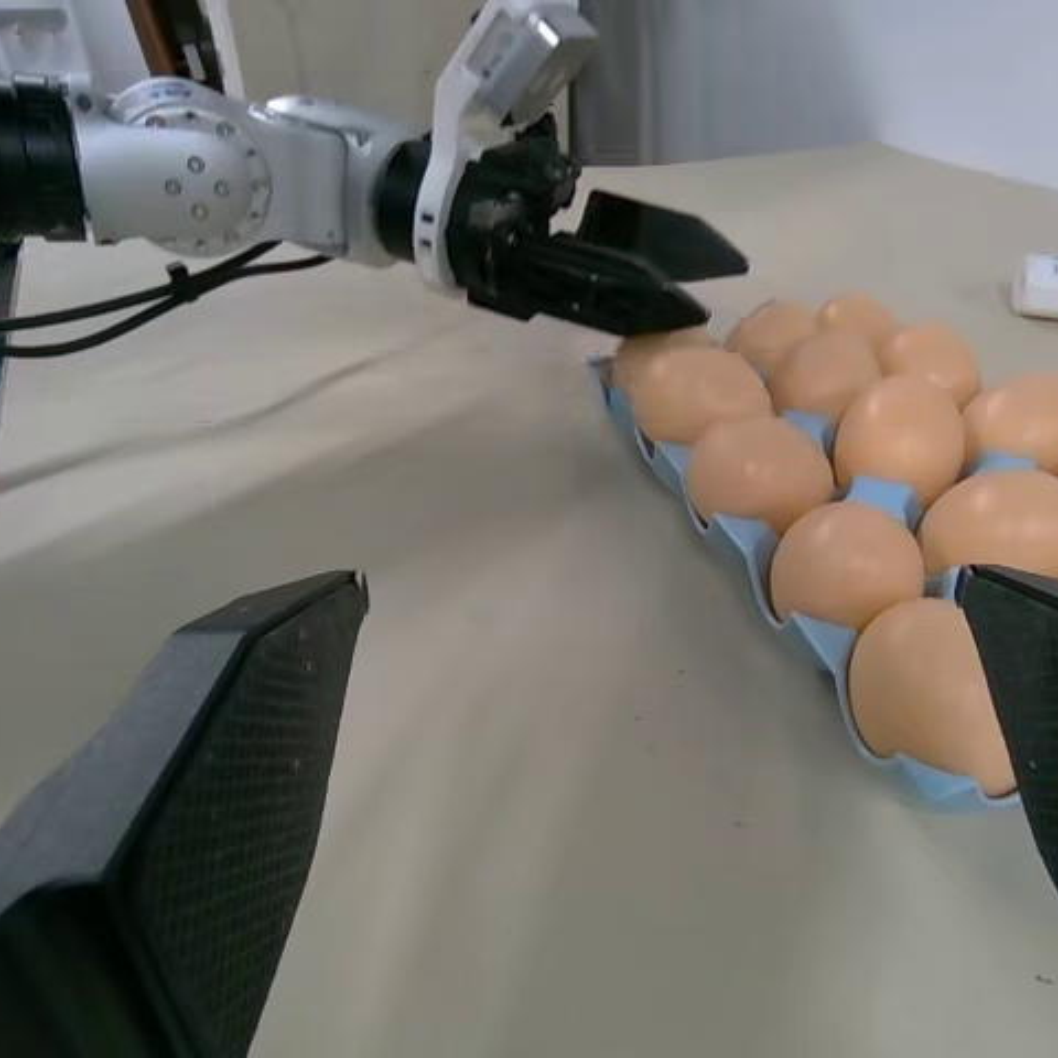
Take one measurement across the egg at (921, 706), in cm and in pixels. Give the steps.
Physical span ~ 3.9 cm
Edges: (892, 608), (941, 770)
Apparent span = sqrt((941 - 892)**2 + (770 - 608)**2) = 169 px
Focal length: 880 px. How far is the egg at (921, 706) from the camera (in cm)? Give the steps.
Depth = focal length * physical span / apparent span = 880 * 3.9 / 169 = 20.3 cm
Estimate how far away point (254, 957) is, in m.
0.072
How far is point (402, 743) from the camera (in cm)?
23.0
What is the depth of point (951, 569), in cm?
24.9
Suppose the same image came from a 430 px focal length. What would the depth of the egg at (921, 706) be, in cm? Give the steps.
Depth = focal length * physical span / apparent span = 430 * 3.9 / 169 = 9.9 cm
